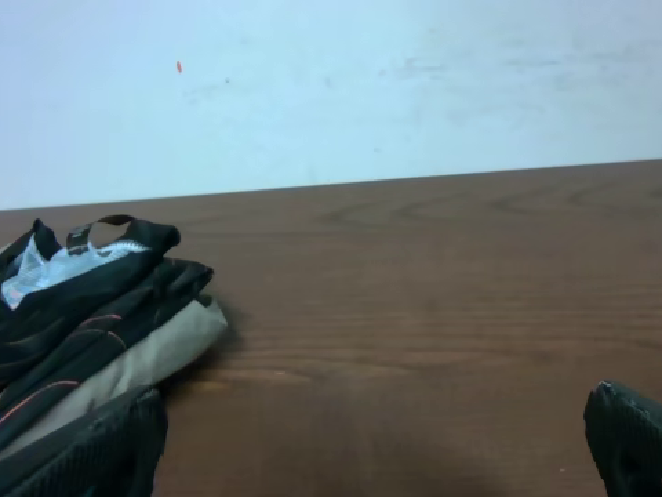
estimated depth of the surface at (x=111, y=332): 26.9 cm
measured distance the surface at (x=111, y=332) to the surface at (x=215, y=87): 39.0 cm
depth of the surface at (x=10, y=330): 27.1 cm
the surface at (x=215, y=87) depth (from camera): 57.0 cm
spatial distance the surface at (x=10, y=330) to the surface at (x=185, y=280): 9.5 cm
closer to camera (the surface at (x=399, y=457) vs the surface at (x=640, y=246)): the surface at (x=399, y=457)
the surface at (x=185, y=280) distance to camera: 30.0 cm
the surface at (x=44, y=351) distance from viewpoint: 25.5 cm
